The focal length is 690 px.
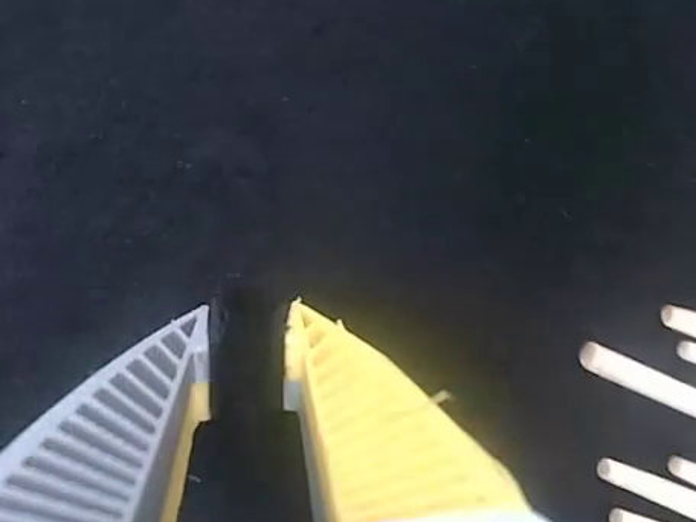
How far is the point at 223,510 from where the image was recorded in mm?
134

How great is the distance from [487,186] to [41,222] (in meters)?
0.08

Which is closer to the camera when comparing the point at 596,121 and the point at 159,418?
the point at 159,418

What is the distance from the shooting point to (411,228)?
0.14 m

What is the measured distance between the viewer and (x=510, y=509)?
8.3 cm

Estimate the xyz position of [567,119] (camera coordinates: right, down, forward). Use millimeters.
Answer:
(43, -28, 140)

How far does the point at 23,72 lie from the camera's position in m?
0.12

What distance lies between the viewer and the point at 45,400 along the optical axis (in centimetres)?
12.4

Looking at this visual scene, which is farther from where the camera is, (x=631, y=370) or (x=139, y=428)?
(x=631, y=370)

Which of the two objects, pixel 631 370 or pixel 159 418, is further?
pixel 631 370

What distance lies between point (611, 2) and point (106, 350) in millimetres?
118

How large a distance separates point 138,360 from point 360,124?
0.06m

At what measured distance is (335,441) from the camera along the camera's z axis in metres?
0.10

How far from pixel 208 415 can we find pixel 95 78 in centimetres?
6.3

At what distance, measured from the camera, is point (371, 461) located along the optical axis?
0.299 ft

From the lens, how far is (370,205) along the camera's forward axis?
0.436 feet

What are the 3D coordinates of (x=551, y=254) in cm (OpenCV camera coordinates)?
(4.0, -0.1, 14.3)

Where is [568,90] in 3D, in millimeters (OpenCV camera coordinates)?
(43, -33, 139)

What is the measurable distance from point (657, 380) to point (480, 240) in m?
0.05

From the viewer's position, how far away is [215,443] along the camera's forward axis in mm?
131

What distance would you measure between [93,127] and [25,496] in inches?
2.56
